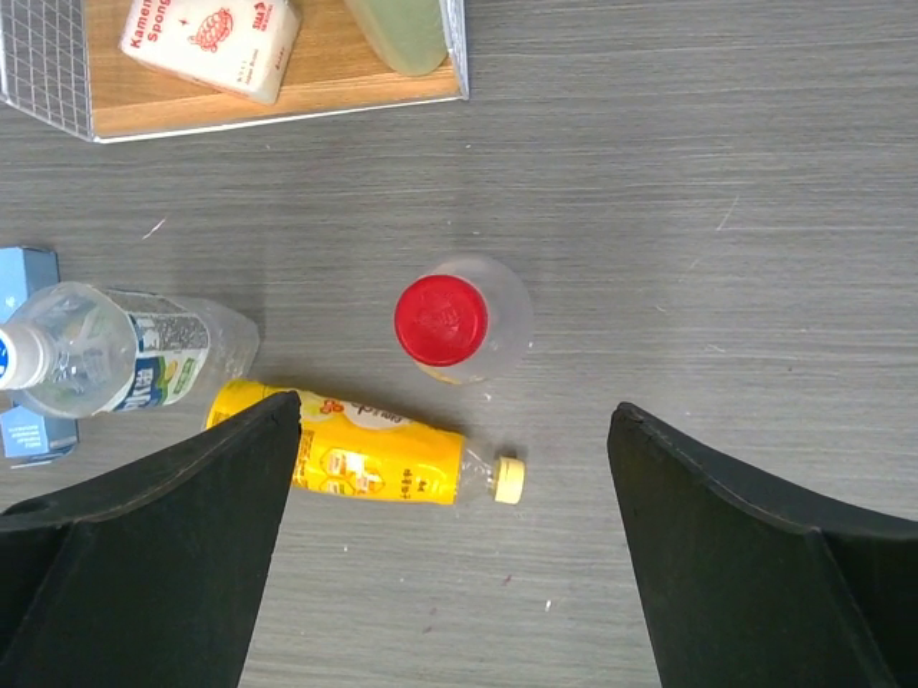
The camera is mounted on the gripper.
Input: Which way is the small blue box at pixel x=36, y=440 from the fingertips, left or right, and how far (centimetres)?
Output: The lateral offset of the small blue box at pixel x=36, y=440 from the gripper fingertips is 32.2 centimetres left.
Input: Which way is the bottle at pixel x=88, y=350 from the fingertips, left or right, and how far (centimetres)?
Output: The lateral offset of the bottle at pixel x=88, y=350 from the gripper fingertips is 18.0 centimetres left.
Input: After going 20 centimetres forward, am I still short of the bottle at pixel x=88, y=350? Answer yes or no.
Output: No
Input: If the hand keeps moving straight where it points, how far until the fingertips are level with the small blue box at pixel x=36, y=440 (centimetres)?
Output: The gripper's remaining advance to be level with the small blue box at pixel x=36, y=440 is 13.2 centimetres.
